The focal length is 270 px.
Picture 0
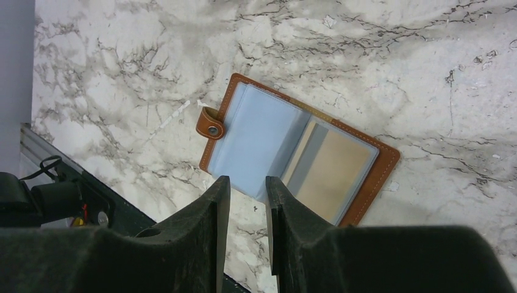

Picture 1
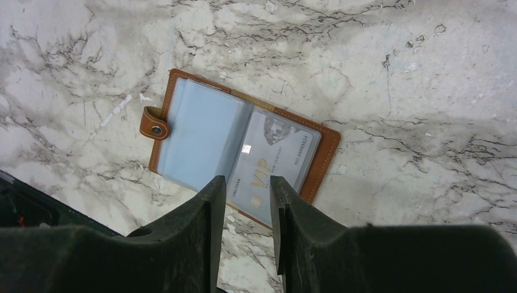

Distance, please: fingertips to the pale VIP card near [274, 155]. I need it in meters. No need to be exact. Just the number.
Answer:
0.07
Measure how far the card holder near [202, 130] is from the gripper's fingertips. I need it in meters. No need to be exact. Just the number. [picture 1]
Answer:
0.10
